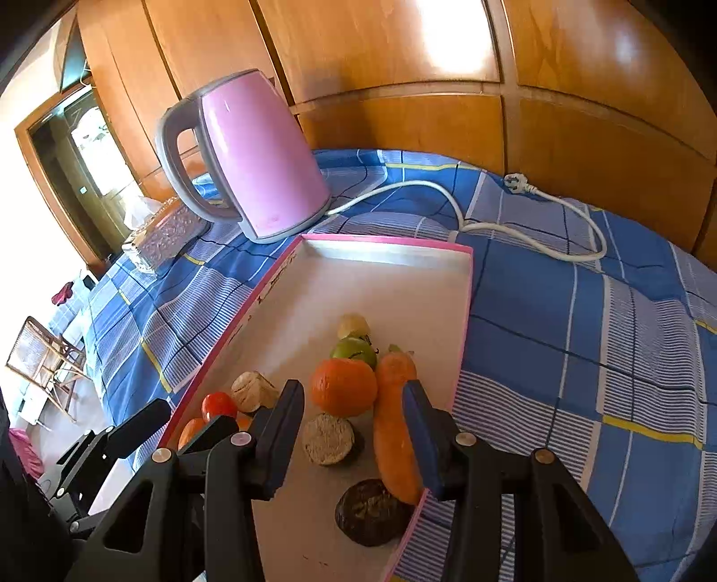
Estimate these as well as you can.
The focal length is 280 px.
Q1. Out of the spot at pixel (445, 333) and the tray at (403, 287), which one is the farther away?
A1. The tray at (403, 287) is further.

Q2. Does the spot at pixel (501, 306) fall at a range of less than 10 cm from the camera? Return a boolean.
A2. false

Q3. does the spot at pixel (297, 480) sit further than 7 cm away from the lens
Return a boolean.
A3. true

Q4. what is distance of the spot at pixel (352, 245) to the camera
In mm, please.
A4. Maybe 280 mm.

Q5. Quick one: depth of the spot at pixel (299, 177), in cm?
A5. Roughly 32.3 cm from the viewpoint.

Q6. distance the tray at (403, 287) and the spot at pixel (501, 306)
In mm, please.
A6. Best guess: 92 mm.

